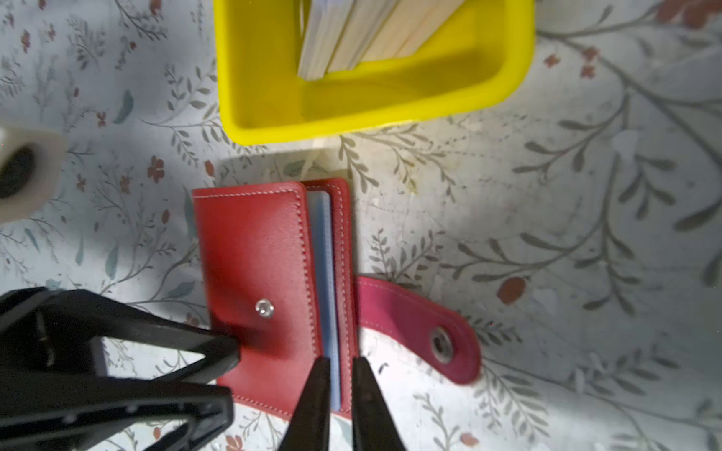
Of the spot at pixel 539,11 and the spot at pixel 222,333, the more remote from the camera is the spot at pixel 222,333.
The distance between the lens and the spot at pixel 629,121 is 9.1 cm.
The spot at pixel 416,142 lies at roughly 11.3 cm from the camera.
